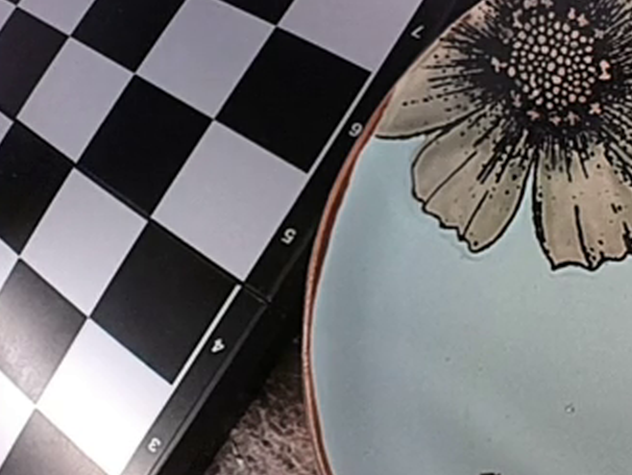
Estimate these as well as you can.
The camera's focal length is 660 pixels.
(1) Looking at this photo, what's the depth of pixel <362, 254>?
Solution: Approximately 15.6 cm.
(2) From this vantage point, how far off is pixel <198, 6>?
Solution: It's 18.4 cm away.
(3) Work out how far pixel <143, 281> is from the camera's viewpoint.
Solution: That's 17.2 cm.
